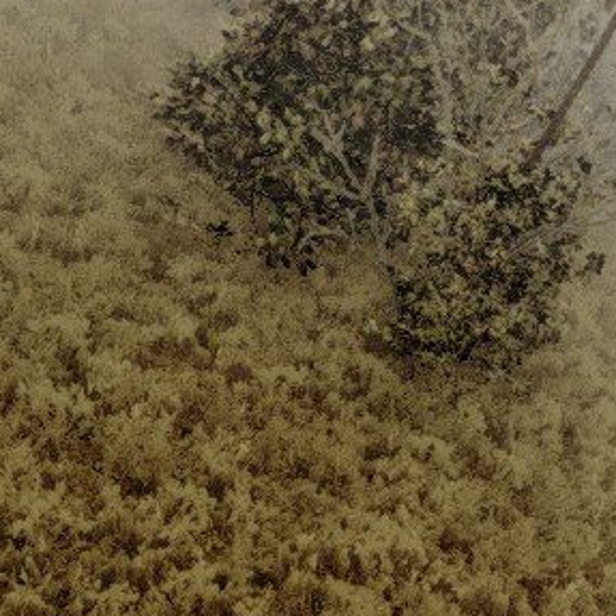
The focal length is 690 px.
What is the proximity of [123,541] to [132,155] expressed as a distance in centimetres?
658

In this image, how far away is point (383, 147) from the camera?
9.47 metres

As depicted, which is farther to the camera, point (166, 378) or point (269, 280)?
point (269, 280)

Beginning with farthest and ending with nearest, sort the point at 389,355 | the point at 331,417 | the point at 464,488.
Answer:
the point at 389,355 > the point at 331,417 > the point at 464,488

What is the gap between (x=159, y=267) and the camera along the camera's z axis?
30.8 ft

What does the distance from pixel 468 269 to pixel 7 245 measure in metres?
4.87

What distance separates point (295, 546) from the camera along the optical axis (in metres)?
6.29

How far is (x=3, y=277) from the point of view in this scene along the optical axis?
7.74 metres

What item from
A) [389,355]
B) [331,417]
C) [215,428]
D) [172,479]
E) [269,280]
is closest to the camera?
[172,479]

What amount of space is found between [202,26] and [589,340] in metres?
11.6

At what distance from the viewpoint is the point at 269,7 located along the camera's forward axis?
814 centimetres

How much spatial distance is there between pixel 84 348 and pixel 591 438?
5.99 meters

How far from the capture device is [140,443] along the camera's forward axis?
6215 mm

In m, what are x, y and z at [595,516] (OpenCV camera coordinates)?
(3.27, 2.38, 7.23)

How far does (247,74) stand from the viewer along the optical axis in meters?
8.34

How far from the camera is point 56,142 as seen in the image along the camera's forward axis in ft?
34.5

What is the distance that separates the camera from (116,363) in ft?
23.3

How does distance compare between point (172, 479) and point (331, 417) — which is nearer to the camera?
point (172, 479)

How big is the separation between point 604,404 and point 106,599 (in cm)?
639

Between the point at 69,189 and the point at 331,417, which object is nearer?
the point at 331,417

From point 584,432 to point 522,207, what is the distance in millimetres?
3671

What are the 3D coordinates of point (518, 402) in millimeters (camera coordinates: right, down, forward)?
(2850, 1283, 8840)

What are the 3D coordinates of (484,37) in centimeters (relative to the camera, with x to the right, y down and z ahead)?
(156, -233, 595)
